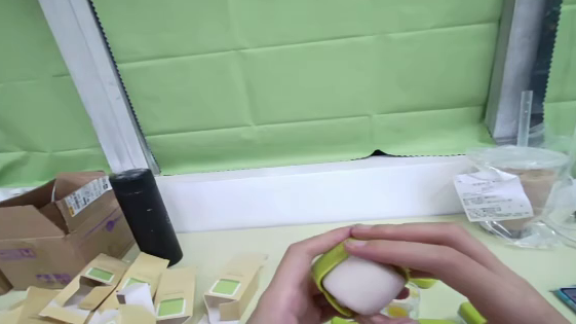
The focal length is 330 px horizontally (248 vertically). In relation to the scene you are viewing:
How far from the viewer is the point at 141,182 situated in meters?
0.480

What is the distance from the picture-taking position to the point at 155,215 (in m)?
0.507

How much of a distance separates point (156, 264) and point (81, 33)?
0.531m

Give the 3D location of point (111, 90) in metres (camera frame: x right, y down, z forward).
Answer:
(-0.331, -0.177, 0.586)

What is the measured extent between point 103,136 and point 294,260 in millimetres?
598

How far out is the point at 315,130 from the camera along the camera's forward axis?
68.8 cm

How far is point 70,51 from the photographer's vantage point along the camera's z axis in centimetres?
55.2

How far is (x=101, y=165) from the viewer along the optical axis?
72.1 cm

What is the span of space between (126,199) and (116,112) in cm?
25.0

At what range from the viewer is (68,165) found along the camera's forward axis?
0.720 meters

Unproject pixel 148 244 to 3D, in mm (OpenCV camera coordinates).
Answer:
(-234, 180, 523)

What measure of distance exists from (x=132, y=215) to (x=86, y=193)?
0.093m

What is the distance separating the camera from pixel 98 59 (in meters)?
0.562

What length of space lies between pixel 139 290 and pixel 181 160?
38.3 centimetres

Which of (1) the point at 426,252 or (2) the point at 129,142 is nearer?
(1) the point at 426,252

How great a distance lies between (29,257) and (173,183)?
0.892ft

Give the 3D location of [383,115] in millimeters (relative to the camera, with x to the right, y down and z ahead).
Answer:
(187, -125, 682)

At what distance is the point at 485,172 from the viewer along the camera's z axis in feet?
1.641

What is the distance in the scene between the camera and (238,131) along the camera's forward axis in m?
0.677
